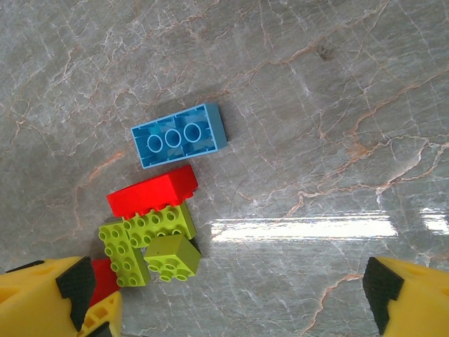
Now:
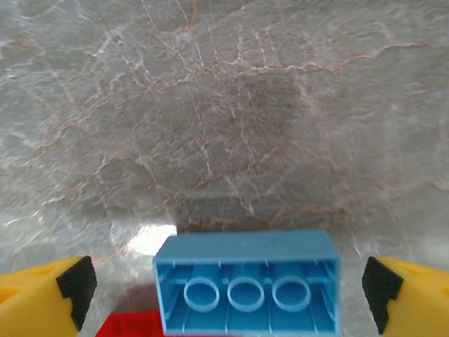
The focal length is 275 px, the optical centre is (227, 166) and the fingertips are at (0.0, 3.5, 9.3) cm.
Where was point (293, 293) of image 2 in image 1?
[194, 132]
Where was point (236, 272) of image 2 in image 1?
[167, 127]
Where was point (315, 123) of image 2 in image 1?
[200, 47]
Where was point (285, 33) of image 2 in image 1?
[176, 5]
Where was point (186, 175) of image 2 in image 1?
[151, 93]
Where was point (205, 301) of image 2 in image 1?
[156, 147]
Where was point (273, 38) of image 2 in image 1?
[171, 10]
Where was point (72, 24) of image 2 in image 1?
[93, 32]
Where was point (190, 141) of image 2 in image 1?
[149, 74]
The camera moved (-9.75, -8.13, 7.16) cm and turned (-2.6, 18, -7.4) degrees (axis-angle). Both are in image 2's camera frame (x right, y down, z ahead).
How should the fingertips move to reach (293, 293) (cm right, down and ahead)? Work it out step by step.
Same point in image 1: (194, 132)
Lens distortion: small
Without the rotation = (194, 132) rotated by (2.6, -18, 7.4) degrees = (106, 105)
Shift in y = 105 - 293 = -188 px
Pixels from centre = 105 - 166 = -61 px
Depth = (focal length * move down - pixels from centre * move ahead) / shift = (275 * (-8.13) - (-61) * 7.16) / (-188) = (-2235.75 - (-436.76)) / (-188) = -1798.99 / (-188) = 9.6 cm
Right of the camera = (x - centre x) * depth / focal length = (293 - 227) * 9.6 / 275 = 2.3 cm
Down from the camera = (y - centre y) * depth / focal length = (293 - 166) * 9.6 / 275 = 4.4 cm
Offset = (right, down, depth) - fingertips = (2.3, 4.4, 9.6) - (0.0, 3.5, 9.3) = (2.3, 0.9, 0.3) cm
Between the fingers? maybe
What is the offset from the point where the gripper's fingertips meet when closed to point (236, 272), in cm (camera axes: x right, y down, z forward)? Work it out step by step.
Same point in image 1: (167, 127)
Lens distortion: small
Without the rotation = (167, 127) rotated by (2.6, -18, 7.4) degrees = (73, 94)
Shift in y = 94 - 272 = -178 px
Pixels from centre = 94 - 166 = -72 px
Depth = (focal length * move down - pixels from centre * move ahead) / shift = (275 * (-8.13) - (-72) * 7.16) / (-178) = (-2235.75 - (-515.52)) / (-178) = -1720.23 / (-178) = 9.7 cm
Right of the camera = (x - centre x) * depth / focal length = (236 - 227) * 9.7 / 275 = 0.3 cm
Down from the camera = (y - centre y) * depth / focal length = (272 - 166) * 9.7 / 275 = 3.7 cm
Offset = (right, down, depth) - fingertips = (0.3, 3.7, 9.7) - (0.0, 3.5, 9.3) = (0.3, 0.2, 0.4) cm
Between the fingers? yes
